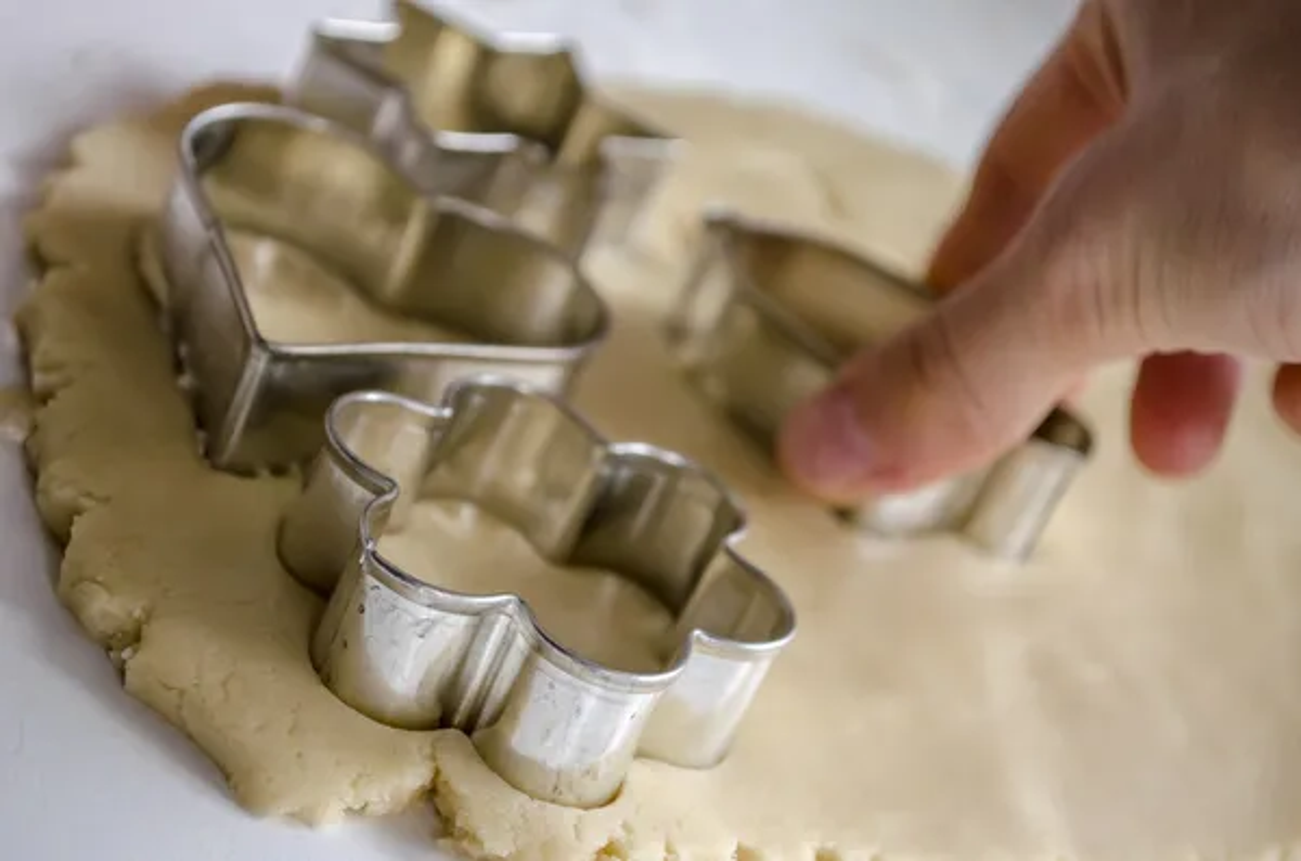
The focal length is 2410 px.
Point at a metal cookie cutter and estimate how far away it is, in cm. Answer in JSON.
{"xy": [497, 634], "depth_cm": 23.3}
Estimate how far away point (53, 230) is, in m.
0.273
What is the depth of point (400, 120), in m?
0.299
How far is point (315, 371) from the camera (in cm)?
25.1
